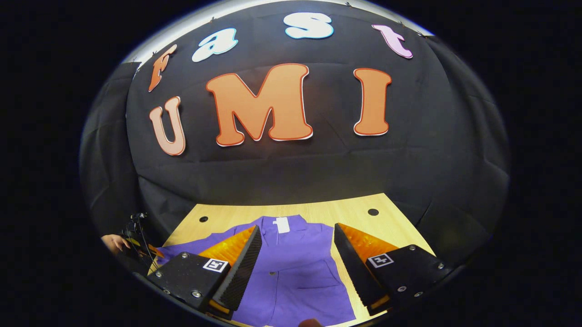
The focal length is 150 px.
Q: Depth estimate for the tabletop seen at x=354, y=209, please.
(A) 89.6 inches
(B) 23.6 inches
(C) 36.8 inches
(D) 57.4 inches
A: B
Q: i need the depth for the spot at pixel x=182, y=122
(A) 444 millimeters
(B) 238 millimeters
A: A
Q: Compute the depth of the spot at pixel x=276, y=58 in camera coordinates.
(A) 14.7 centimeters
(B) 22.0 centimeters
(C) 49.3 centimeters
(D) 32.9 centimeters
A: D
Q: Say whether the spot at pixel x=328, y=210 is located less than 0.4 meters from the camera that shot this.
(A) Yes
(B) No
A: B
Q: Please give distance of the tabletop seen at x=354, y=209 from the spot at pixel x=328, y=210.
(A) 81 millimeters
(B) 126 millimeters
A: B
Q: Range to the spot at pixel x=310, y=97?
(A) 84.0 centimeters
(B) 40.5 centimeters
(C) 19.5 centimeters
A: B
